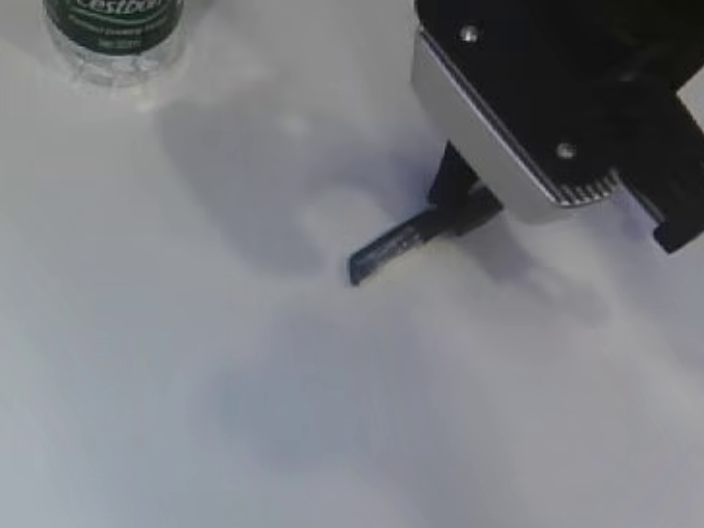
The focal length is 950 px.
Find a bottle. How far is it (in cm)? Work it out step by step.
Pixel: (115, 6)
Edge pixels: (49, 22), (178, 22)
Span in pixels = 178 - 49 = 129 px
Actual span: about 5.3 cm
Depth = focal length * actual span / span in pixels = 950 * 5.3 / 129 = 39.0 cm
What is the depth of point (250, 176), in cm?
41.6
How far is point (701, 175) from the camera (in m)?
0.281
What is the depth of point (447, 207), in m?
0.405
